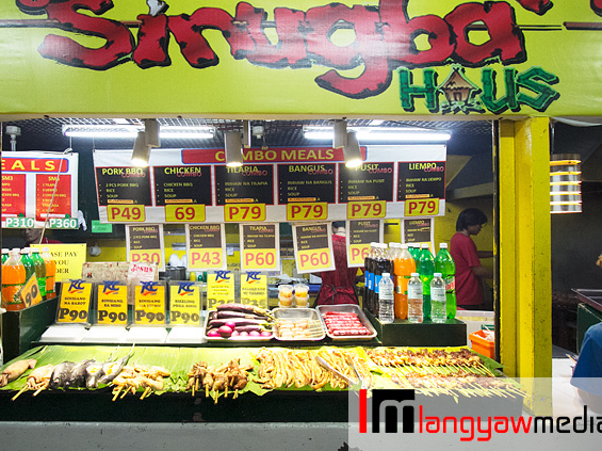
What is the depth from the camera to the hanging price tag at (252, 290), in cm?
339.6
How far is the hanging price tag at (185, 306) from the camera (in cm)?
319.1
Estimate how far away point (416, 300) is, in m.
2.744
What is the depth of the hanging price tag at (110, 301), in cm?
318.0
